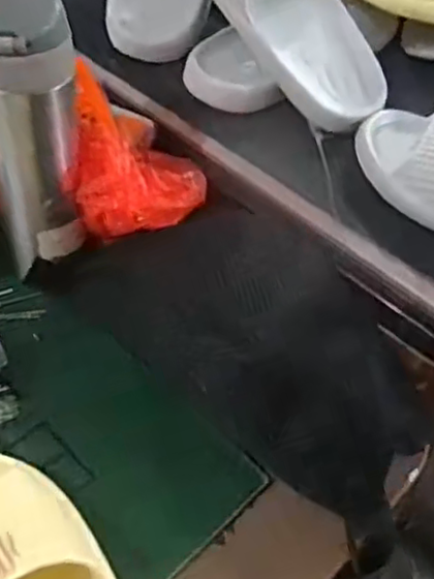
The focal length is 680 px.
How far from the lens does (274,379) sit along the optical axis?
0.492 metres

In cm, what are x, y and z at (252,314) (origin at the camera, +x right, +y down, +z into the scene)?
(2.8, 1.9, 50.9)

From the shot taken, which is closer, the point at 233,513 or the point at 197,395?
the point at 233,513

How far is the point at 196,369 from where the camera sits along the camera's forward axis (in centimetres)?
50.6

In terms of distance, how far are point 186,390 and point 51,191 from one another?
0.583 feet

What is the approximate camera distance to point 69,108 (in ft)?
1.591

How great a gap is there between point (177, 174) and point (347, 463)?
251 mm

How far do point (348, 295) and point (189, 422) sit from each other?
147mm

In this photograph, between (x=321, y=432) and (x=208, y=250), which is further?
(x=208, y=250)

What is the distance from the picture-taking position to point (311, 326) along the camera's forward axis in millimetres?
492

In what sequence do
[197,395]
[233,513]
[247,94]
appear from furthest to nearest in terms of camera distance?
[247,94]
[197,395]
[233,513]

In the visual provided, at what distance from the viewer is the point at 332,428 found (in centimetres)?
46.8

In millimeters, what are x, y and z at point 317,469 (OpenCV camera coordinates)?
(69, 122, 460)

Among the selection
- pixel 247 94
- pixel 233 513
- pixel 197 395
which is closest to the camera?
pixel 233 513

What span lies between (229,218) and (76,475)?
0.212 m

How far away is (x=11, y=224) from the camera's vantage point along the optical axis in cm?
54.0

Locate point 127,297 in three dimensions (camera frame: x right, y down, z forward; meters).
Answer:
(-0.066, 0.006, 0.520)

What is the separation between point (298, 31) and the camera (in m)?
0.562

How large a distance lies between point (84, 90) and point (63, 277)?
13.9cm

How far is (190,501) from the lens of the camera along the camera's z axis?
1.530ft

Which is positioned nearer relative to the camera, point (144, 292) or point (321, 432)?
point (321, 432)

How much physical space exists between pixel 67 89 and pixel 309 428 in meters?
0.287

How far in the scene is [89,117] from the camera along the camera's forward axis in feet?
1.686
